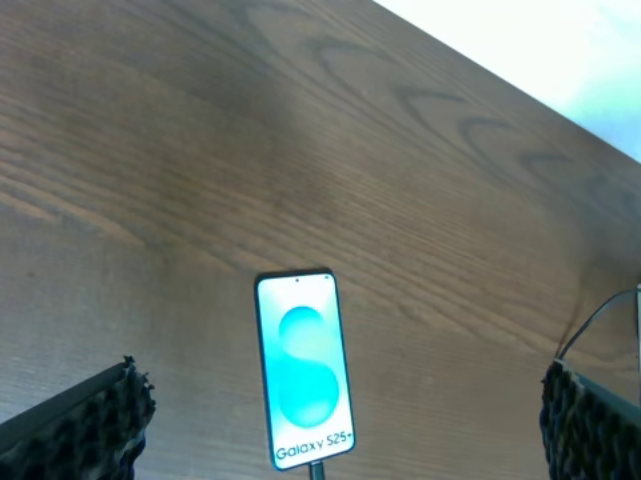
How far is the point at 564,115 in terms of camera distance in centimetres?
60.9

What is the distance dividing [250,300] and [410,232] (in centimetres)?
18.5

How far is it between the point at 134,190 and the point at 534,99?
531mm

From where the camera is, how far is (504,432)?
45.2 centimetres

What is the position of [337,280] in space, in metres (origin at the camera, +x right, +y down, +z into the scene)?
(0.016, 0.038, 0.410)

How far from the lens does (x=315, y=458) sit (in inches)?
14.20

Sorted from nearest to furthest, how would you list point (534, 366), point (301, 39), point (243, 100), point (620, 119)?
point (243, 100)
point (301, 39)
point (534, 366)
point (620, 119)

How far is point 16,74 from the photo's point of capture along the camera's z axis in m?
0.34

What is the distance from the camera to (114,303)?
333 millimetres

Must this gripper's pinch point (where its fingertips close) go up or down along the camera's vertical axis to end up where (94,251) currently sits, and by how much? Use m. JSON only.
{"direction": "up", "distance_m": 0.025}

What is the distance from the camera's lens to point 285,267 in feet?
1.28

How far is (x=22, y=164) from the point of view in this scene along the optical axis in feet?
1.07

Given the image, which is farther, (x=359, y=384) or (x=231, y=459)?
(x=359, y=384)

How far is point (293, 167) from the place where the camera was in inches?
16.32

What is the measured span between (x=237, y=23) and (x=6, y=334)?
0.32 metres

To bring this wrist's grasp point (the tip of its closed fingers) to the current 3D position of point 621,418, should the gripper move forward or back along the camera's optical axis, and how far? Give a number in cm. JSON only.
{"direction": "back", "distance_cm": 2.4}

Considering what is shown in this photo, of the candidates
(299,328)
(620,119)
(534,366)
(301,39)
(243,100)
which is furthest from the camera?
(620,119)

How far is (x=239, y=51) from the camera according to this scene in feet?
1.36

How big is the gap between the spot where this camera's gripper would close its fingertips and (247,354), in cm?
28.3

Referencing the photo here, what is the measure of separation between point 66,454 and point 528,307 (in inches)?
20.41

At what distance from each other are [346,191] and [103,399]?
0.36 m

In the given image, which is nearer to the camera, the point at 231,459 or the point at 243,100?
the point at 231,459

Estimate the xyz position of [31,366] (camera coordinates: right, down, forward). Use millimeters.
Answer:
(-195, 85, 305)

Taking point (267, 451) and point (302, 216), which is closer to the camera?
point (267, 451)

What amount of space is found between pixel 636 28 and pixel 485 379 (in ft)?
1.39

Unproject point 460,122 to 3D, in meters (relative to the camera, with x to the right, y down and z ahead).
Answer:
(0.171, -0.144, 0.518)

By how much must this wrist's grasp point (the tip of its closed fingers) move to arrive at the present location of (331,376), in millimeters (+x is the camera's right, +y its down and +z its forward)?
(5, 86, 284)
